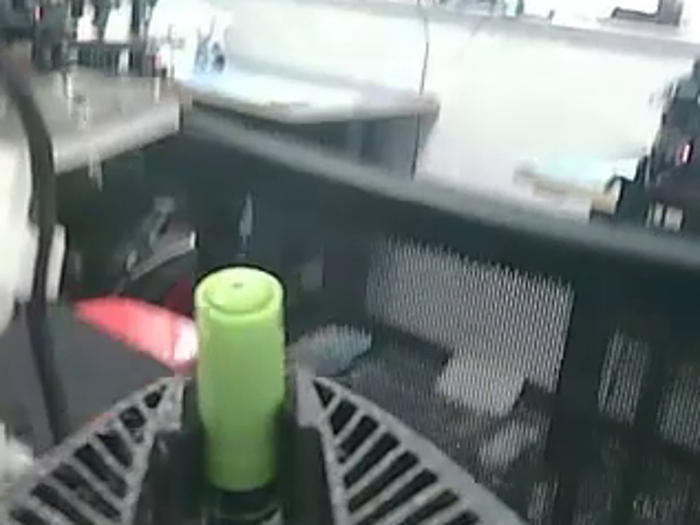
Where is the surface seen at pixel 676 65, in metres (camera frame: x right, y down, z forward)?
(0.604, -0.367, 1.875)

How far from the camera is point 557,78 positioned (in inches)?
79.82

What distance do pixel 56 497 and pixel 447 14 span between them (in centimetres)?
217.1

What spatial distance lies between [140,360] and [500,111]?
5.021ft

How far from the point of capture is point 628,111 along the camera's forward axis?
76.40 inches

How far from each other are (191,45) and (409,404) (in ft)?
5.850

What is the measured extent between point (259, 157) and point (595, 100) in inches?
60.61

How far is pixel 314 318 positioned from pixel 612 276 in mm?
201

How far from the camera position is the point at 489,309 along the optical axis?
0.537 meters

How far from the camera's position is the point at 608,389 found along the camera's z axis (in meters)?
0.522

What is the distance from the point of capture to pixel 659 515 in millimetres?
552

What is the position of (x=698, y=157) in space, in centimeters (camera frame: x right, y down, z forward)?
(40.6, -12.3, 118.8)

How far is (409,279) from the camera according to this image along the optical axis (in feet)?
1.820

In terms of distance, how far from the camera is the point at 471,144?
2.178m

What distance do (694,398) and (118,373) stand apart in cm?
38.1

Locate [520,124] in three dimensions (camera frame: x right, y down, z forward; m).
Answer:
(0.354, -0.288, 2.094)

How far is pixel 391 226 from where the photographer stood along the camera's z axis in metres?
0.537

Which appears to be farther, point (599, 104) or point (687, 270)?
point (599, 104)

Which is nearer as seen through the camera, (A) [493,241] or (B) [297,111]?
(A) [493,241]

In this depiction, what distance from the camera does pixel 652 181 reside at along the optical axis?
1.197 m
